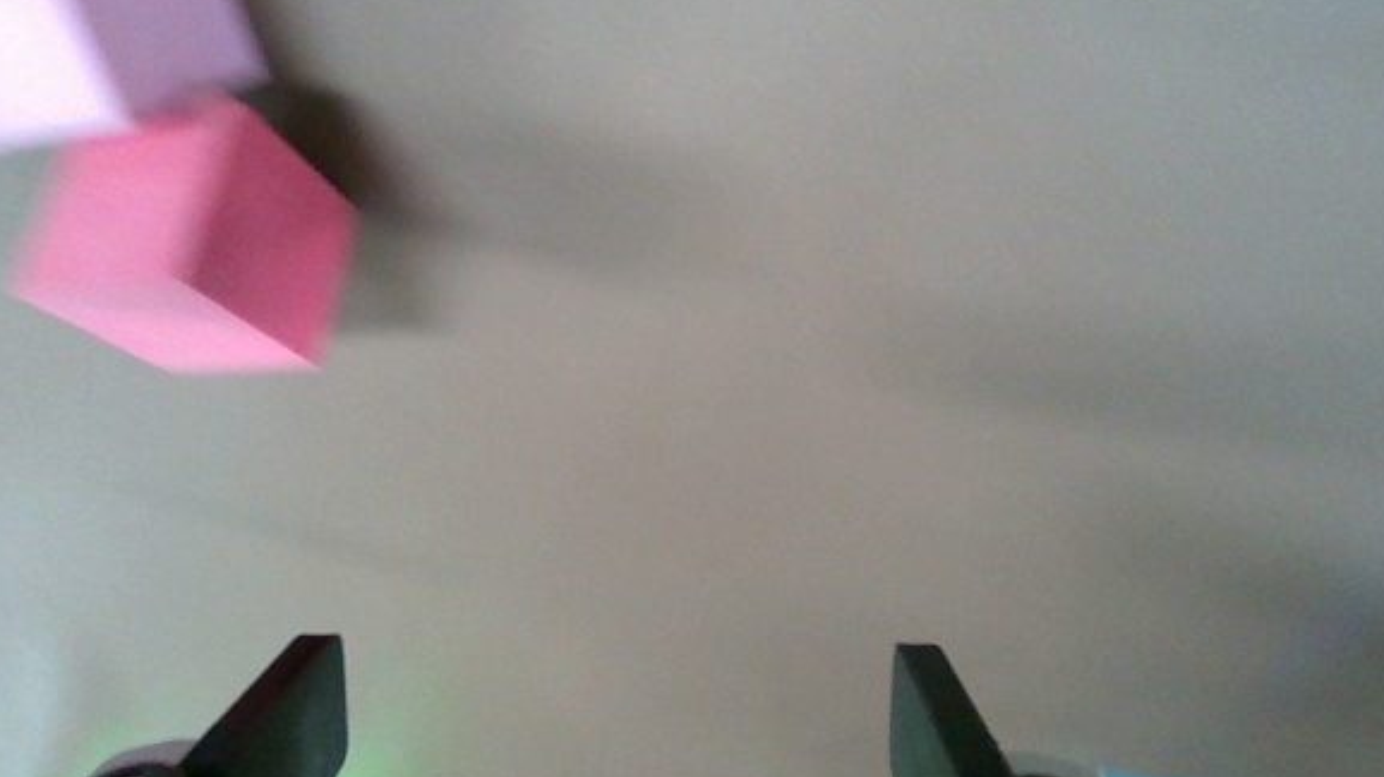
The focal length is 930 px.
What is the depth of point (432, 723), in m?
0.455
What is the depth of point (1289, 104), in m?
0.241
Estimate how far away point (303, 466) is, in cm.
38.7
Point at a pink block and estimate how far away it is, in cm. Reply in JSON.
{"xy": [75, 5], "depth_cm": 23.8}
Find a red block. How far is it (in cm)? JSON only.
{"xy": [190, 233], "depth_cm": 25.5}
